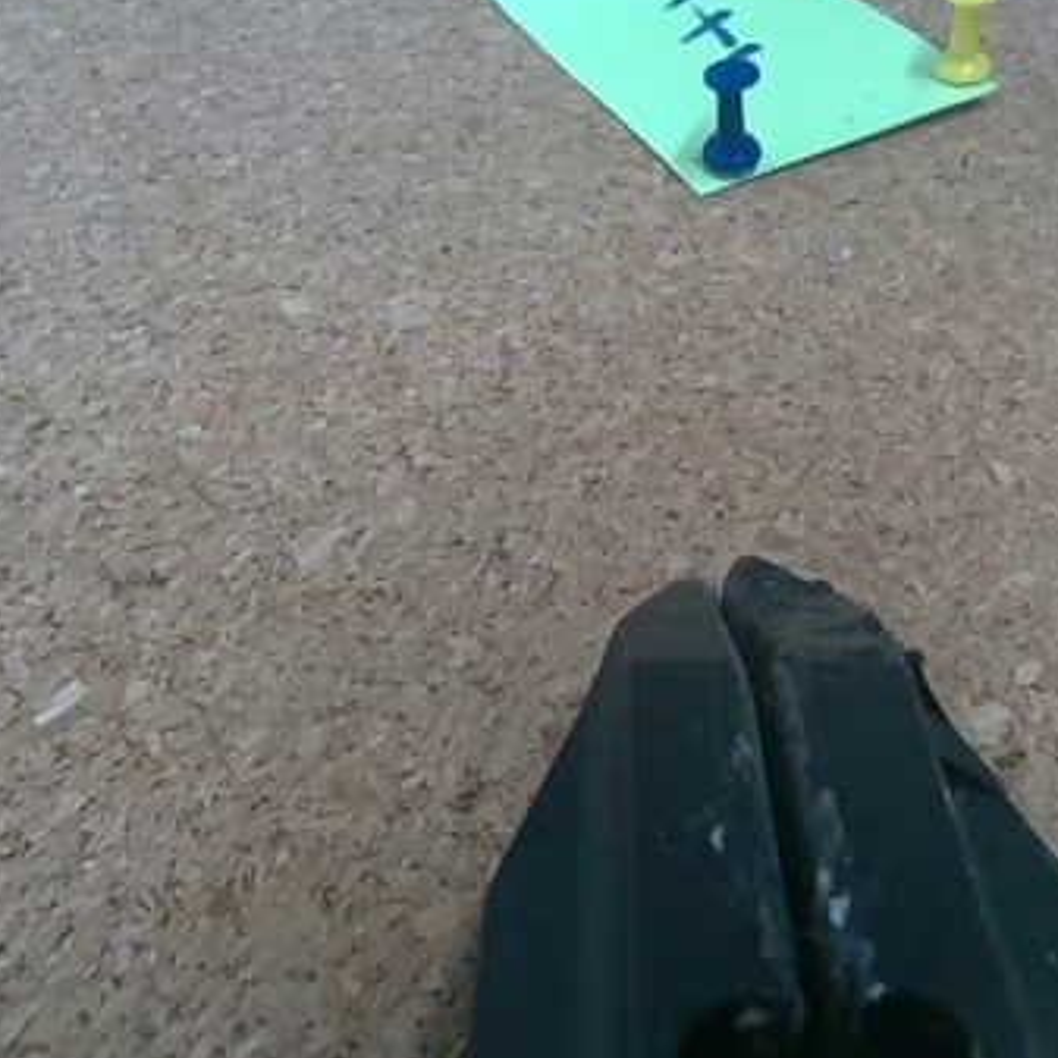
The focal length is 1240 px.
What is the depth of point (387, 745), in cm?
10.0
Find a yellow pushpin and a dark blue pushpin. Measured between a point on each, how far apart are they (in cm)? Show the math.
Yellow pushpin: at (968, 29), depth ~ 17.0 cm
Dark blue pushpin: at (729, 114), depth ~ 15.6 cm
Difference across the image ~ 3.8 cm
Depth difference = 17.0 - 15.6 = 1.4 cm
Straight-line distance = sqrt(difference across the image**2 + depth difference**2) = sqrt(3.8**2 + 1.4**2) = 4.0 cm
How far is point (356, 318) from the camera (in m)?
0.135
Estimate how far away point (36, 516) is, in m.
0.115
